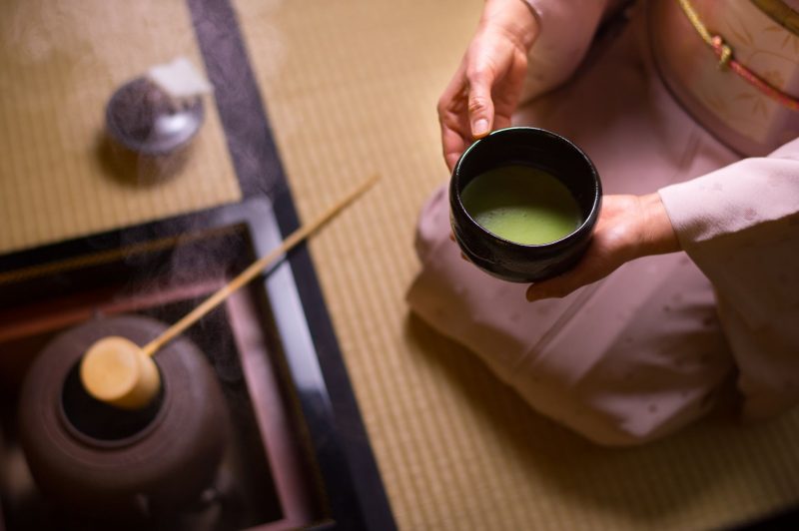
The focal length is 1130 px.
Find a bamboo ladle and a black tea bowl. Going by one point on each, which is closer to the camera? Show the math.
Bamboo ladle: at (136, 362), depth ≈ 102.8 cm
Black tea bowl: at (539, 159), depth ≈ 88.3 cm
Depths: 88.3 < 102.8
Answer: black tea bowl
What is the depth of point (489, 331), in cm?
113.4
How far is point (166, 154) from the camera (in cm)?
136.7
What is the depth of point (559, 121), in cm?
112.8
